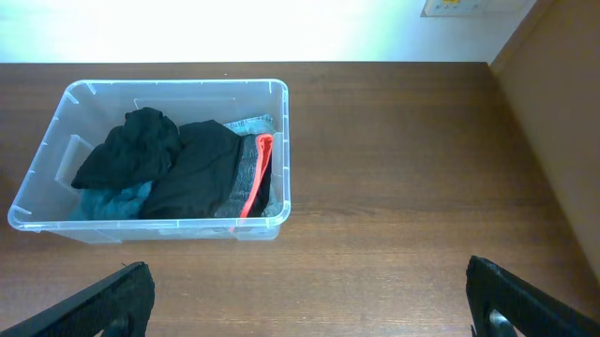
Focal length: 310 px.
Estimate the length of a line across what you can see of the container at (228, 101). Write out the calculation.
Actual size ≈ 38.7 cm
Edge pixels: (33, 161), (289, 161)
Size in pixels = 289 − 33 = 256 px
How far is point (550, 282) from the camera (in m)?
0.523
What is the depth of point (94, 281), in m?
0.498
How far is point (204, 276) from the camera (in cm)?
50.8
